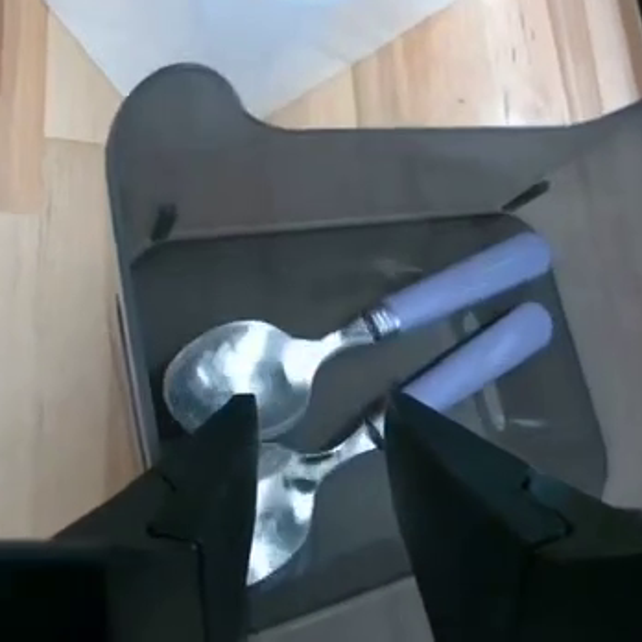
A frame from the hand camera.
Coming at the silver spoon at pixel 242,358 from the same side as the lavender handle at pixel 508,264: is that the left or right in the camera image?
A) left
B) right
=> B
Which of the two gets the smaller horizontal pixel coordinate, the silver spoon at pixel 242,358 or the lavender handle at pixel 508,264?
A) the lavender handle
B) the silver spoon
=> B
